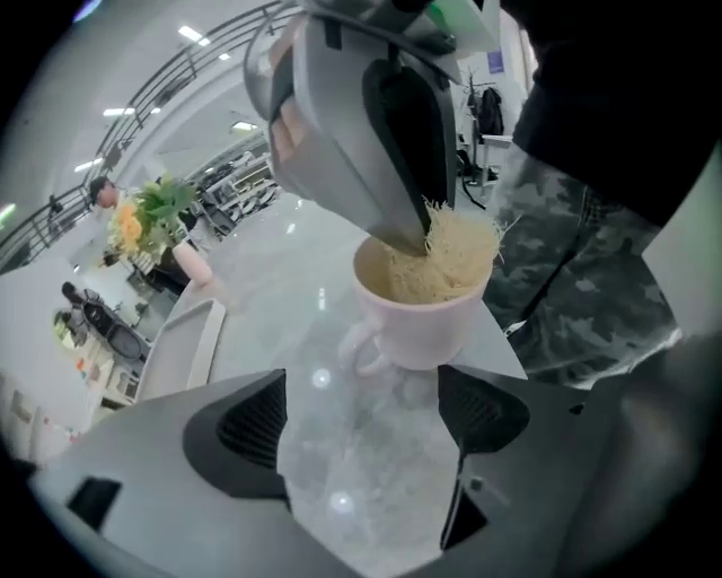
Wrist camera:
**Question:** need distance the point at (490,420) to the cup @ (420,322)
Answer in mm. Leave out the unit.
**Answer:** 48

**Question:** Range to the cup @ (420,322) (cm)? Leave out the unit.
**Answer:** 7.5

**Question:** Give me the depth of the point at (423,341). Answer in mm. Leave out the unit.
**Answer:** 86

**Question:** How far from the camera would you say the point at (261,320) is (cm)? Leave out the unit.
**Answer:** 22.0

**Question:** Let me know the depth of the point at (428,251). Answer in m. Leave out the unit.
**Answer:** 0.094

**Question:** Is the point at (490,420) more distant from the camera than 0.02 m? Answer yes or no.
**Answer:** Yes.

